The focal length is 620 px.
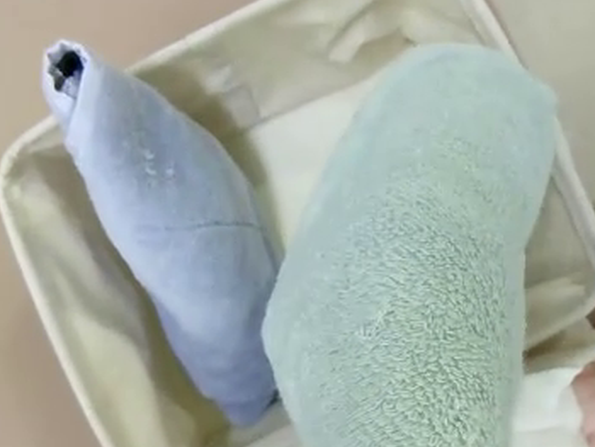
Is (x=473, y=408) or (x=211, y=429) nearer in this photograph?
(x=473, y=408)

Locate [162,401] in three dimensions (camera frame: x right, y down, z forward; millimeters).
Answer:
(-83, 106, 358)

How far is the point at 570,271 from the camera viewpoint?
1.007ft

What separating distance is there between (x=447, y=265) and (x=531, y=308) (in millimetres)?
209

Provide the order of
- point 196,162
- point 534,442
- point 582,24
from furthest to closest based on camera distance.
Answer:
1. point 582,24
2. point 196,162
3. point 534,442

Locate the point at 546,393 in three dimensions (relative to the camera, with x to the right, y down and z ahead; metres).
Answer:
(0.113, 0.077, 0.260)

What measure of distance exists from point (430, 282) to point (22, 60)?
48.0cm

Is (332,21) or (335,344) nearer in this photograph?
(335,344)

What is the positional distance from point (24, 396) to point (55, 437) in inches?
1.67

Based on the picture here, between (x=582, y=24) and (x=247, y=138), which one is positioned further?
(x=582, y=24)

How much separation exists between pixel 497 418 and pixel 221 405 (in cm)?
32.4

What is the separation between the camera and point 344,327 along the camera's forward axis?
4.37 inches

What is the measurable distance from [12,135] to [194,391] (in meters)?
0.262

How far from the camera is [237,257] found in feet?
1.128

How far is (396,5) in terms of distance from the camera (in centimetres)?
35.6

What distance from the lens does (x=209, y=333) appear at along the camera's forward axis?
35.8 cm

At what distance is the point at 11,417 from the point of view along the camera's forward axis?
1.531 feet

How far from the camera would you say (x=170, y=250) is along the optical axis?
315 mm

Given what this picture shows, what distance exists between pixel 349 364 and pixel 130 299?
30.0 centimetres

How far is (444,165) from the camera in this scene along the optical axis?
0.134 metres

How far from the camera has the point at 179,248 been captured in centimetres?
31.6

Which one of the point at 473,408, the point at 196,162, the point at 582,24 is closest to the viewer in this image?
the point at 473,408

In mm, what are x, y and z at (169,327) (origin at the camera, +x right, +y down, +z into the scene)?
(-78, 61, 366)
